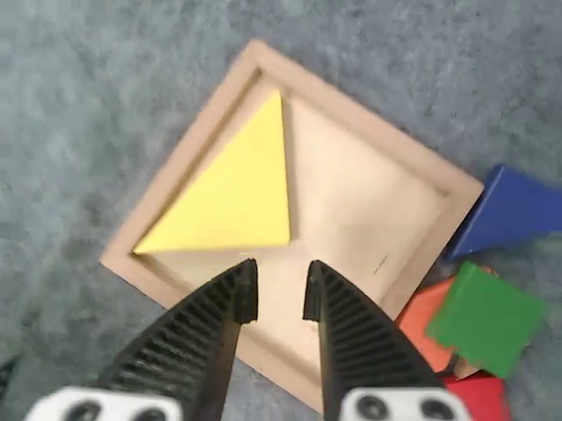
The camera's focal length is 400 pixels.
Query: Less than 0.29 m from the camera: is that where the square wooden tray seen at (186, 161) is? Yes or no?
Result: Yes.
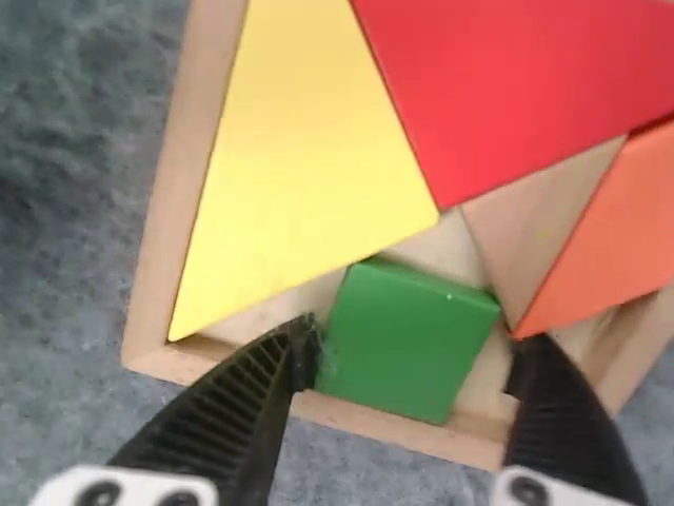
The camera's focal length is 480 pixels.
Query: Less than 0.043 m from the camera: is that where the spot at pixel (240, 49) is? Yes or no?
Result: No.
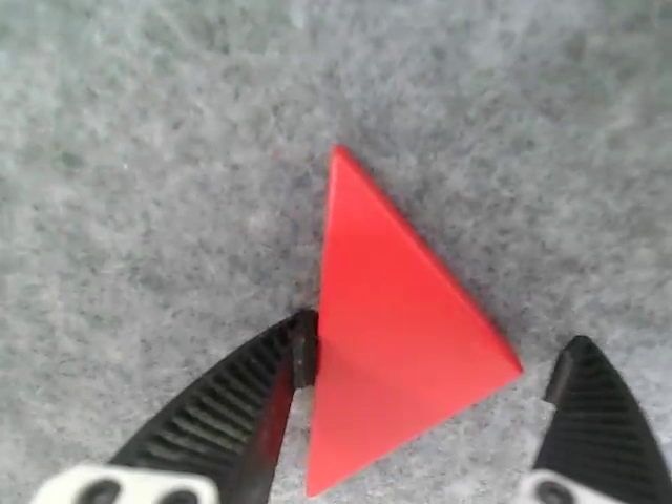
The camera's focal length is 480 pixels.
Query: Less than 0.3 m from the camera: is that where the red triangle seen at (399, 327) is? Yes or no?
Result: Yes.
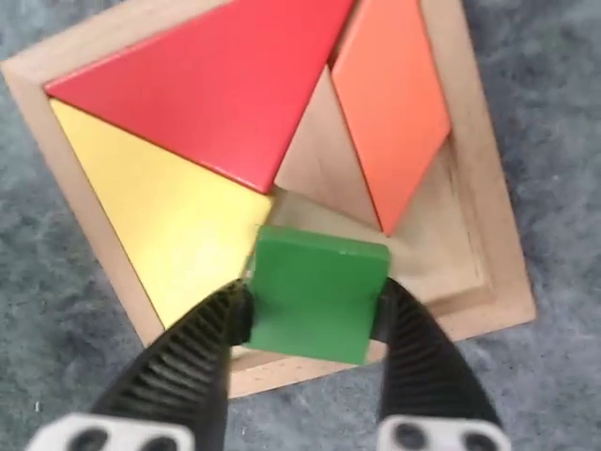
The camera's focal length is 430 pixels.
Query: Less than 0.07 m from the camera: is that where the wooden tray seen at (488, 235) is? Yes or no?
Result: No.
